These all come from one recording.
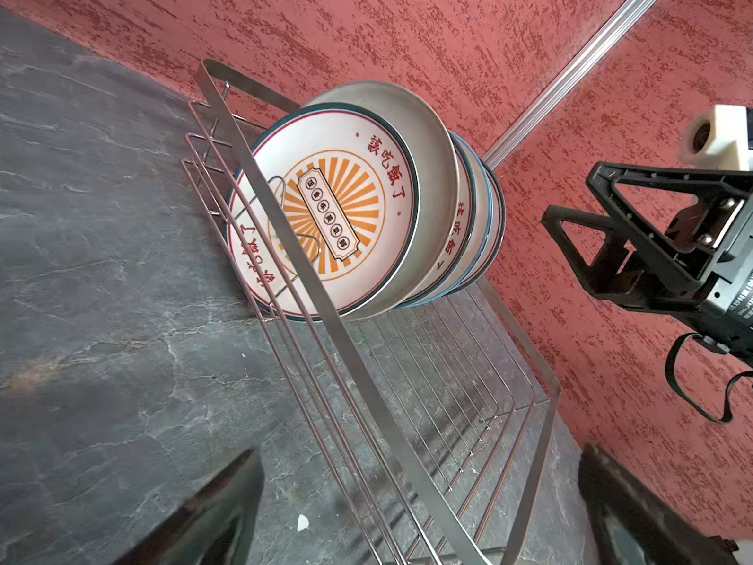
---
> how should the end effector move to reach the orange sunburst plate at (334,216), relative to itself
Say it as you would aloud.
Left: seven centimetres, up: one centimetre and forward: twenty-one centimetres
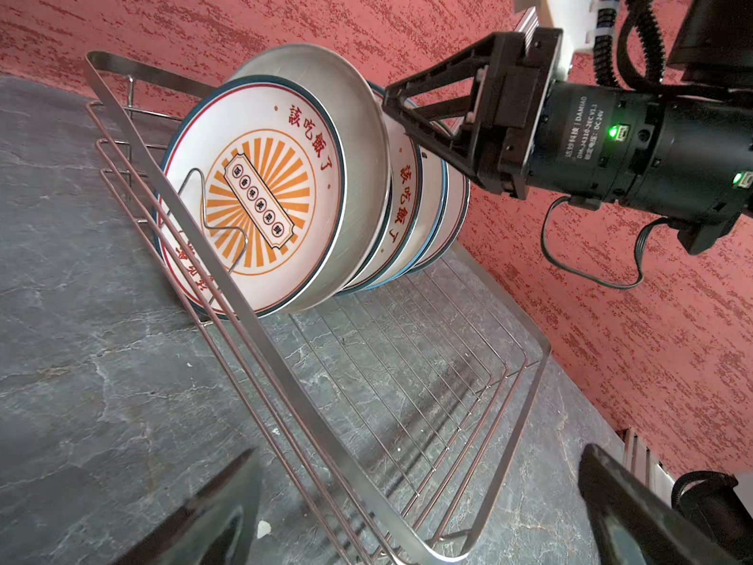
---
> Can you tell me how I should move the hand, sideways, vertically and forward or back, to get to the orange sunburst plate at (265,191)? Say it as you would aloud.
Left: twelve centimetres, up: three centimetres and forward: twenty centimetres
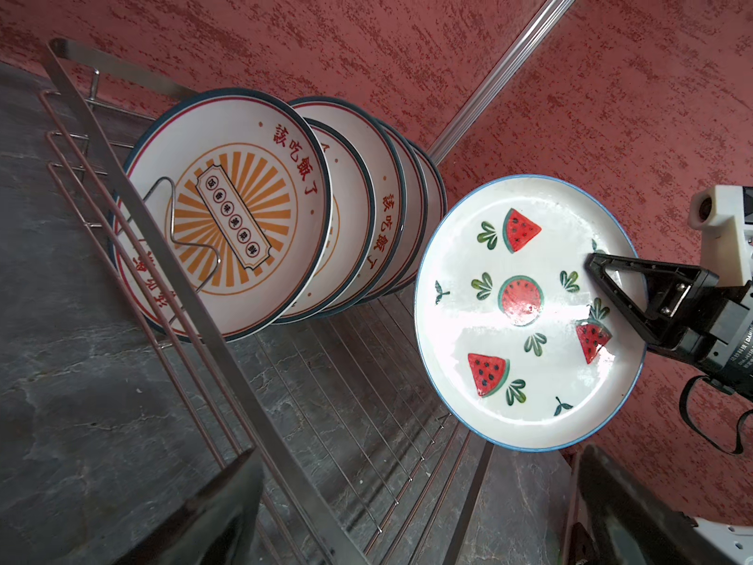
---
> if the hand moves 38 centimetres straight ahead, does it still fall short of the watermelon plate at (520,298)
Nope
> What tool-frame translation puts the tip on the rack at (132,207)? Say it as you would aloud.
Left: sixteen centimetres, up: four centimetres and forward: twelve centimetres
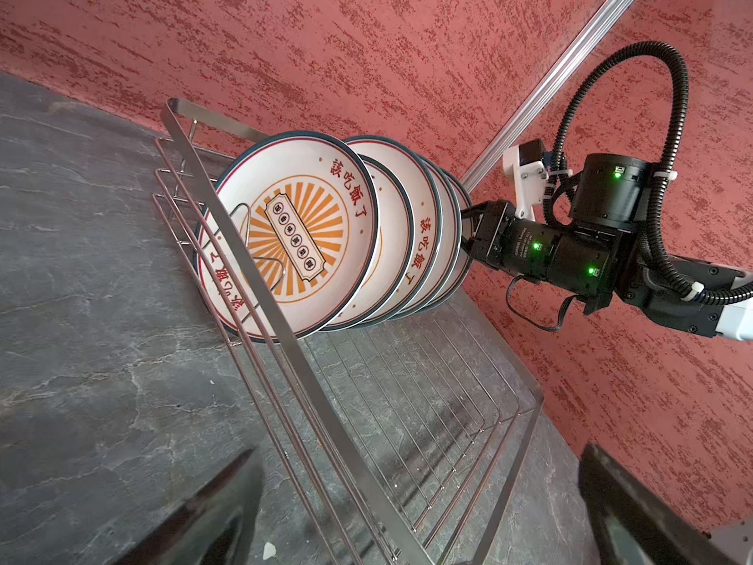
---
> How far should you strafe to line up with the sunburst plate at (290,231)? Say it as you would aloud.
Left: eleven centimetres
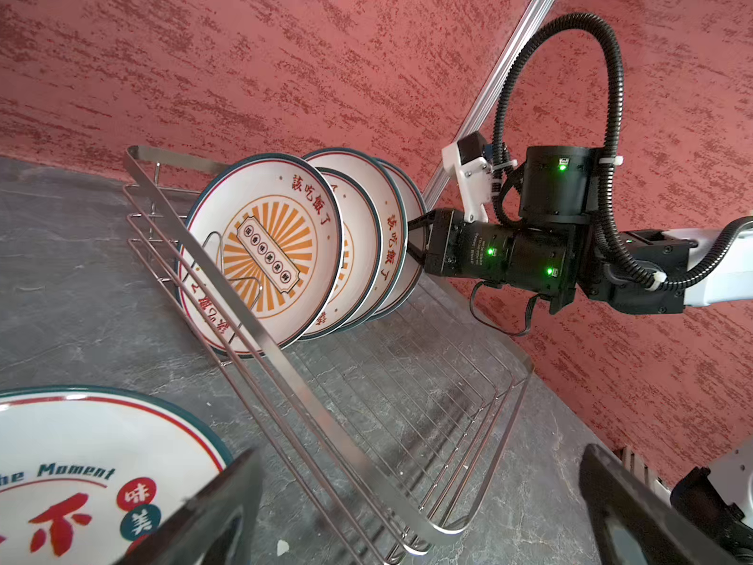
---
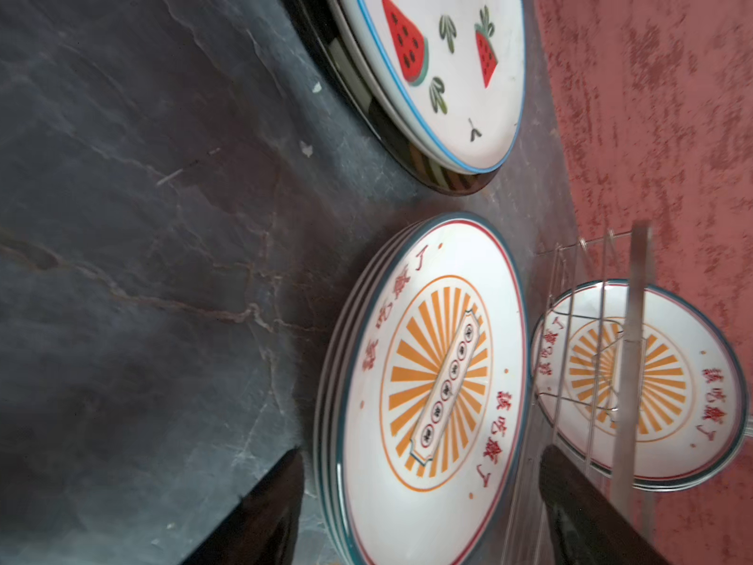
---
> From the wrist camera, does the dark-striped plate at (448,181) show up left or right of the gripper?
Right
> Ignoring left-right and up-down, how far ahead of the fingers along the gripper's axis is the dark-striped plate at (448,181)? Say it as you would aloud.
Fourteen centimetres
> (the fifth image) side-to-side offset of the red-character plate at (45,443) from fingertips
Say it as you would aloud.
Left: twenty-two centimetres
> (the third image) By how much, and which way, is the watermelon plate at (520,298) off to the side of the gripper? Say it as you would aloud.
Right: nine centimetres
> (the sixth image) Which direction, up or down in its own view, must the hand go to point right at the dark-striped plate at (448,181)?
Up
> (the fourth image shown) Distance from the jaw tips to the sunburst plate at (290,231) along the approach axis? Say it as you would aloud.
Twenty-two centimetres
